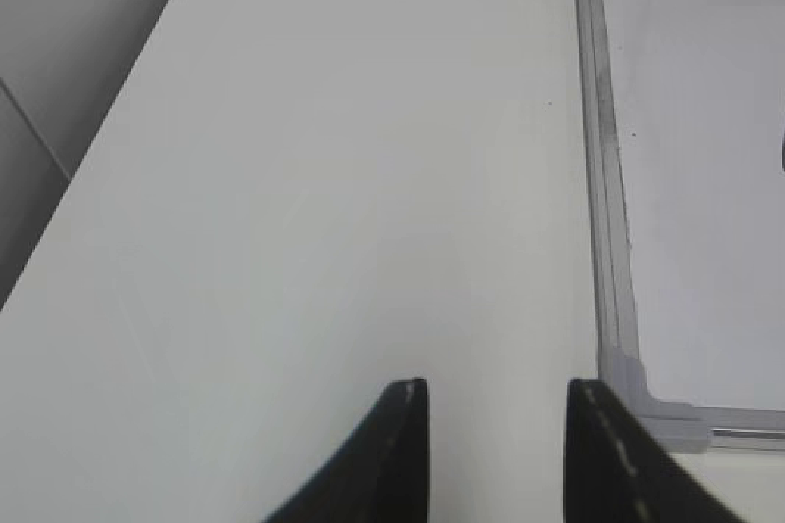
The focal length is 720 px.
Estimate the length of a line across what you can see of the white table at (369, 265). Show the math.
Real span ≈ 31.7 cm
Edge pixels: (30, 265), (589, 265)
Apparent span = 589 - 30 = 559 px
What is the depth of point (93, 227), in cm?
43.1
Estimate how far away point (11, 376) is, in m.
0.371
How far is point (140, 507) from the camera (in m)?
0.331
